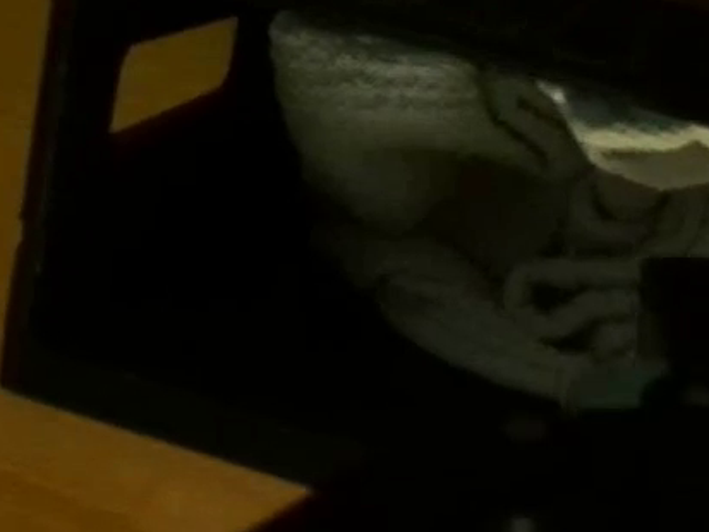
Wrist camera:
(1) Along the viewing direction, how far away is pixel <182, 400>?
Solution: ~0.218 m
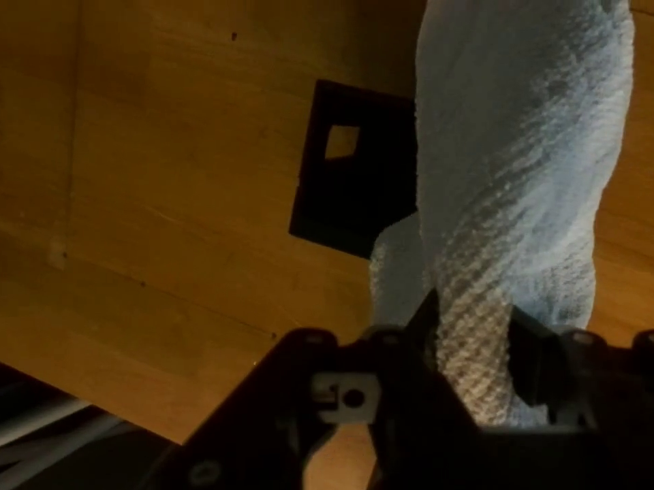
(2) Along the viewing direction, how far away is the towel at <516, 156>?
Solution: ~0.142 m
